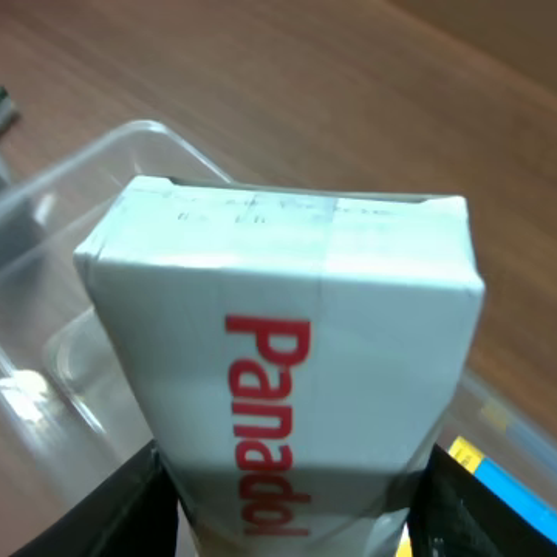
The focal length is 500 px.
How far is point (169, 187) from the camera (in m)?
0.07
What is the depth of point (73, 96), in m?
0.39
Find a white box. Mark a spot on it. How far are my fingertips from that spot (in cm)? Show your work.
Where the fingertips would meet: at (302, 461), depth ≈ 9.5 cm
White box: at (288, 302), depth ≈ 5.7 cm
Forward = object depth − fingertip depth = 5.7 − 9.5 = -3.8 cm
Right of the fingertips ≈ -0.1 cm
Down from the fingertips ≈ -3.2 cm
Distance = √(forward² + right² + down²) = √((-3.8)² + (-0.1)² + (-3.2)²) = 5.0 cm
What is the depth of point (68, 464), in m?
0.26
